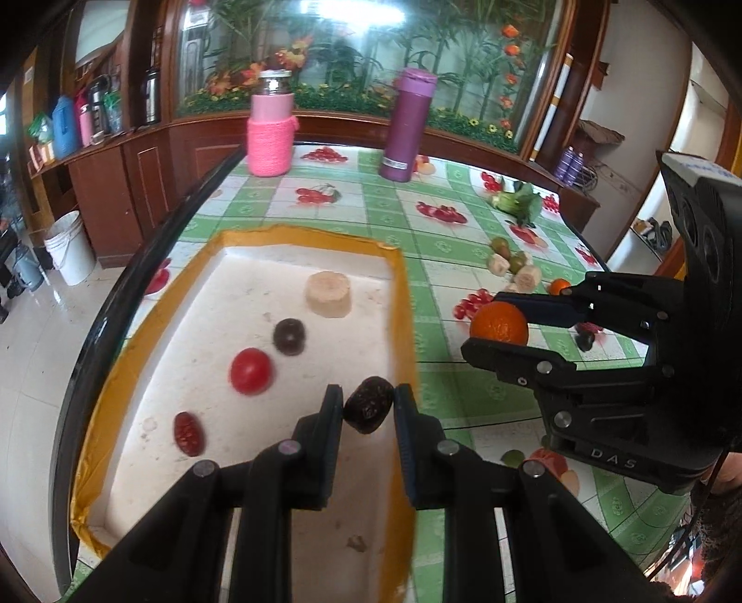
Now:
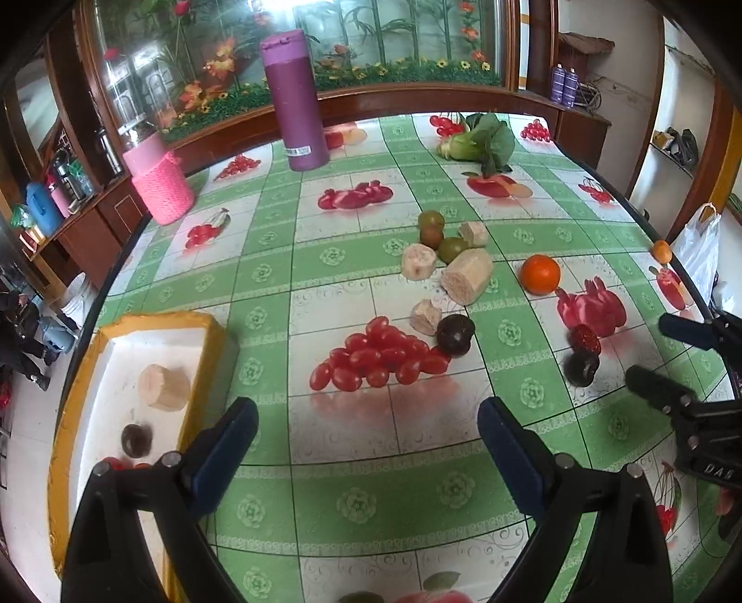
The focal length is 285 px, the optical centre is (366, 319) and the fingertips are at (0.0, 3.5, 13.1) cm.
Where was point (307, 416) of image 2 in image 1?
[457, 333]
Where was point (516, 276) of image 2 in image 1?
[546, 289]
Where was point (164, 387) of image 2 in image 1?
[350, 290]
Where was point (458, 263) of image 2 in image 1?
[527, 269]
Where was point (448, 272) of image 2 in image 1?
[521, 273]
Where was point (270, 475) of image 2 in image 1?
[437, 369]
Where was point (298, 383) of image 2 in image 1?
[446, 313]
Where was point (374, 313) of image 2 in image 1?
[479, 286]
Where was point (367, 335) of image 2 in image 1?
[479, 296]
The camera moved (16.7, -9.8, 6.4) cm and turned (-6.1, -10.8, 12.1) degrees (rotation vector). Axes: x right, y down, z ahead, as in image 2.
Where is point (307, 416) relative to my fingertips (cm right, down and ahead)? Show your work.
Match in image 1: (457, 333)
Lens distortion: small
Corrected for the turn = (457, 333) rotated by (6.1, 10.8, -12.1) degrees = (519, 276)
Disparity in x = 519 - 307 = 212 px
Pixels from centre = 519 - 366 = 153 px
Depth = (focal length × move right - pixels from centre × move ahead) / disparity = (285 × 16.7 - 153 × 6.4) / 212 = (4759.5 - 979.2) / 212 = 3780.3 / 212 = 17.8 cm
Right of the camera ≈ -3.9 cm
Down from the camera ≈ 6.4 cm
Offset = (right, down, depth) - fingertips = (-3.9, 6.4, 17.8) - (0.0, 3.5, 13.1) = (-3.9, 2.9, 4.7) cm
Would the fingertips close on that exact spot? no
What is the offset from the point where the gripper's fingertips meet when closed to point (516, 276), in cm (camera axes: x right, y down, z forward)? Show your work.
Match in image 1: (546, 289)
Lens distortion: too large to triangulate
Depth by eye ≈ 22.2 cm
Right of the camera ≈ 13.1 cm
Down from the camera ≈ -3.7 cm
Offset = (right, down, depth) - fingertips = (13.1, -3.7, 22.2) - (0.0, 3.5, 13.1) = (13.1, -7.2, 9.1) cm
Would the fingertips close on that exact spot? no
